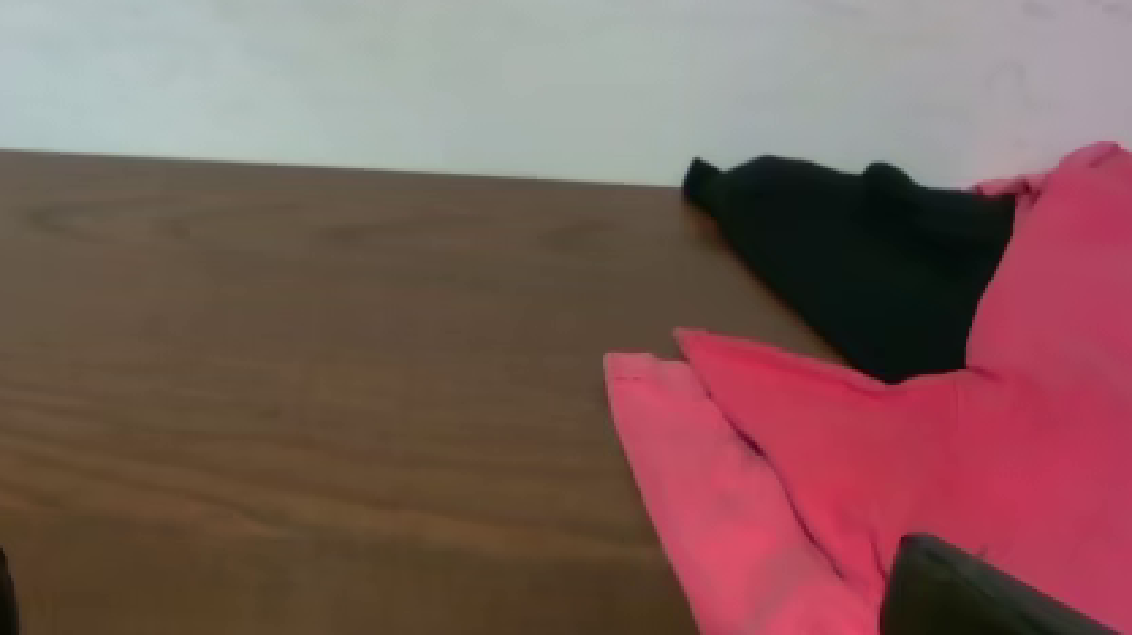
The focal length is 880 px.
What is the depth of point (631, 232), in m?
0.55
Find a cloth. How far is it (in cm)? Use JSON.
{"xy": [870, 248], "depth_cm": 49.7}
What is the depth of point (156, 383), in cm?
41.1
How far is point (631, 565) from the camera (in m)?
0.32
